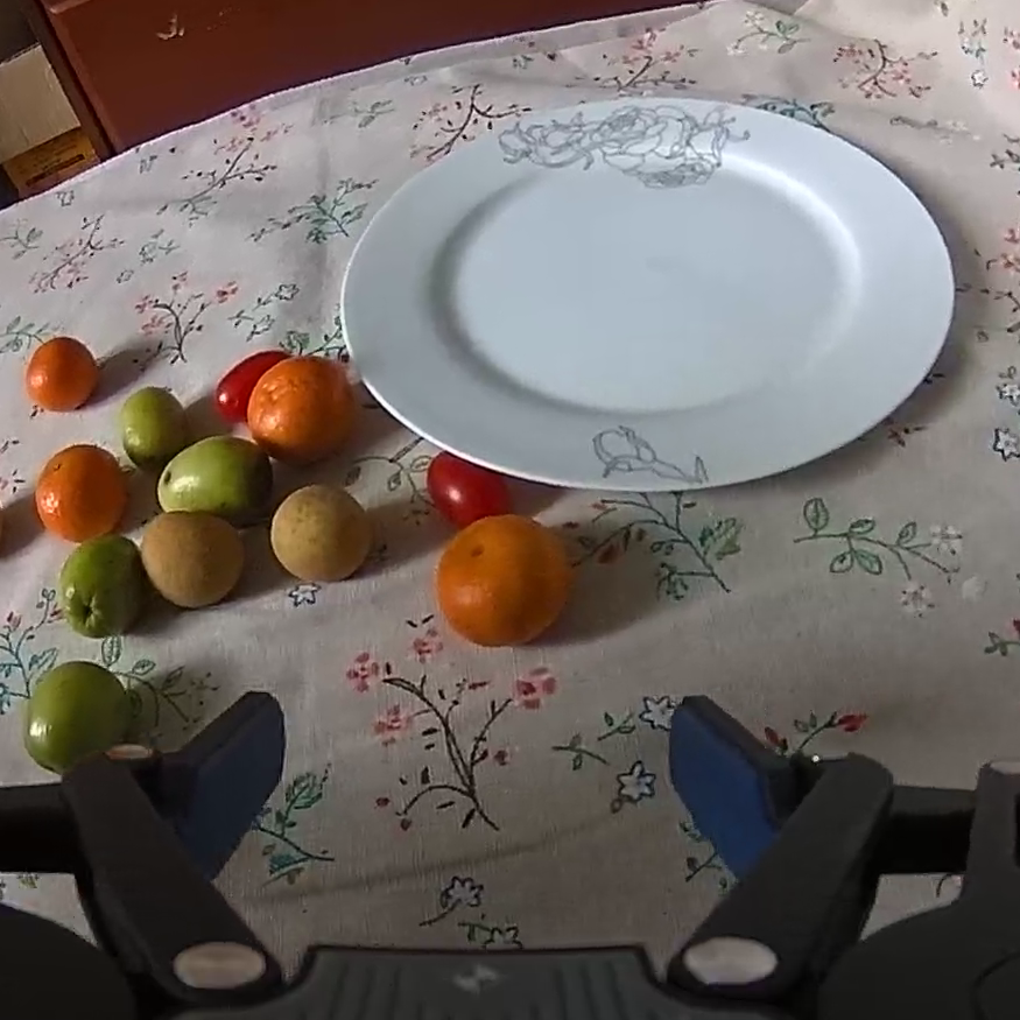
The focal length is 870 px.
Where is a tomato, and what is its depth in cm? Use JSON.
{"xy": [236, 388], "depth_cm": 27.9}
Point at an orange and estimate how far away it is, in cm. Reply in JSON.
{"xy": [500, 583], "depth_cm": 20.3}
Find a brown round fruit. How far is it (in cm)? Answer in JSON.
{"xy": [190, 550], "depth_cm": 23.3}
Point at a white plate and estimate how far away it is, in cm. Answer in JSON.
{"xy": [675, 293], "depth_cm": 27.7}
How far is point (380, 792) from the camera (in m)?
0.201
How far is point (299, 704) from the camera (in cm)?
22.1
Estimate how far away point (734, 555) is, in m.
0.219
